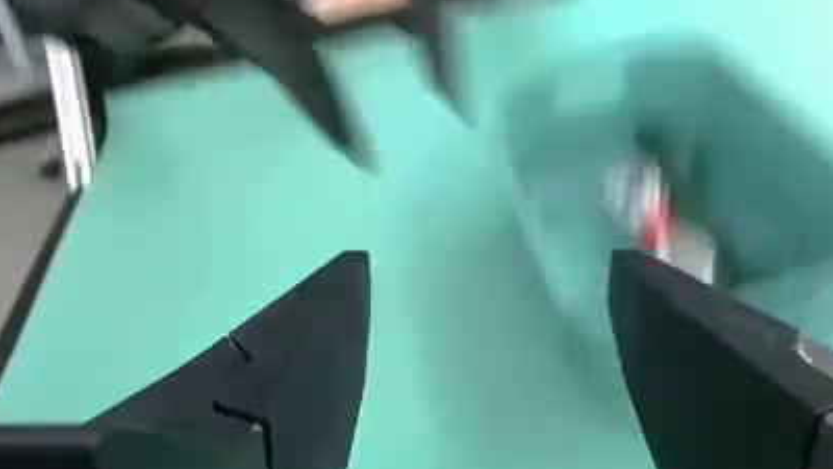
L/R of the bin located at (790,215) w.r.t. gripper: right
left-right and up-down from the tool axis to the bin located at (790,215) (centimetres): 17 to the right, then 9 down
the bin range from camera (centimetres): 34
